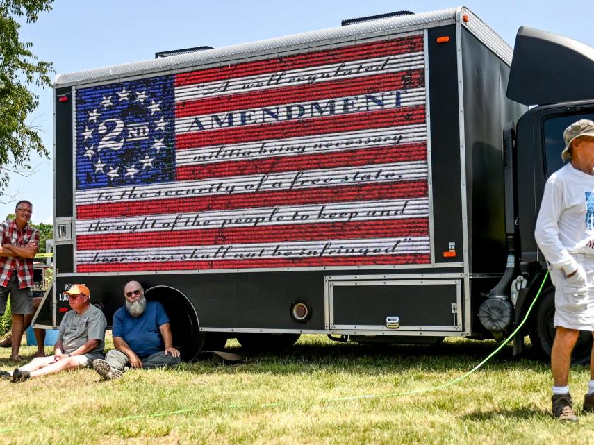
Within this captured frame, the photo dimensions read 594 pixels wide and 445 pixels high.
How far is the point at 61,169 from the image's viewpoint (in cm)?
820

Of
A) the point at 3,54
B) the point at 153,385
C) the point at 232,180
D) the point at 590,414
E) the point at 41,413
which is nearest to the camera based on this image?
the point at 590,414

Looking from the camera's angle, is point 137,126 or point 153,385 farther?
point 137,126

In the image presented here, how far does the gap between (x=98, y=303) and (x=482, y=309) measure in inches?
161

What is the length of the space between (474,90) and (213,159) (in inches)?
103

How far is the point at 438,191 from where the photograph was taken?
6388mm

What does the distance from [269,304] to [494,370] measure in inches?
85.1

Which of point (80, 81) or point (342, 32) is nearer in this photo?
point (342, 32)

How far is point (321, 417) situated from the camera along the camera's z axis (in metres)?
4.61

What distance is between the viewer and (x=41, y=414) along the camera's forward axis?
506 cm

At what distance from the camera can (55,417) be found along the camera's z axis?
16.1ft

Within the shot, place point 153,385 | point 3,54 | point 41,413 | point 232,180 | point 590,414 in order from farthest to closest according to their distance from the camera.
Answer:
point 3,54 → point 232,180 → point 153,385 → point 41,413 → point 590,414

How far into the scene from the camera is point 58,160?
8.23 metres

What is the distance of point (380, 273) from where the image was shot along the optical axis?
6.54 m

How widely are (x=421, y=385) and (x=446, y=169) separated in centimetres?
190

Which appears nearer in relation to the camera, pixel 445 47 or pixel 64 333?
pixel 445 47

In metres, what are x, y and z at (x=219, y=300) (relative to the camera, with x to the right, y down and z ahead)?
(-0.77, 0.78, 7.29)

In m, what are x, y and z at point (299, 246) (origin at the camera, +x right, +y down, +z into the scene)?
(0.03, 0.22, 6.90)

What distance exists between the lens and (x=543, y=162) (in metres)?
6.30

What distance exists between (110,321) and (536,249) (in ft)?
14.4

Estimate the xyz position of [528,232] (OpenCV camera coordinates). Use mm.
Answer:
(1998, 84, 6303)

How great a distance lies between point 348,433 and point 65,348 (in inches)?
165

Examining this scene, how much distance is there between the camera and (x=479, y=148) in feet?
21.6
